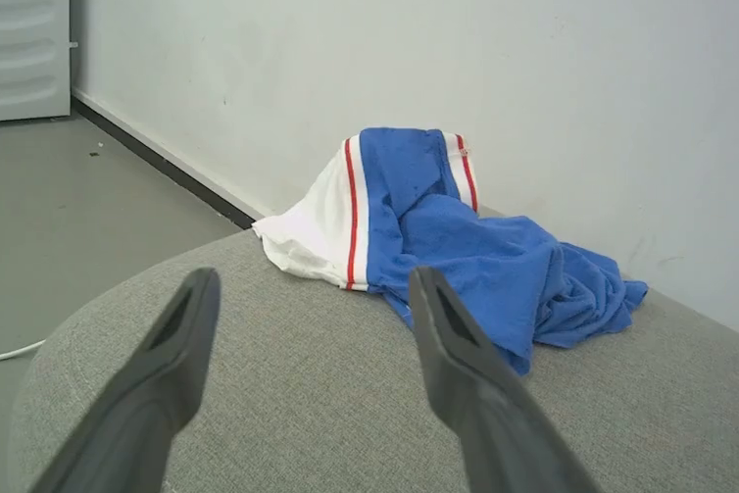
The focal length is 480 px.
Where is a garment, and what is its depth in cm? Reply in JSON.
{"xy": [384, 218], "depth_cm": 40.7}
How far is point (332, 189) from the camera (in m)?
0.433
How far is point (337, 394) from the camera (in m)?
0.281
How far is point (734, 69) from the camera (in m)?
0.524
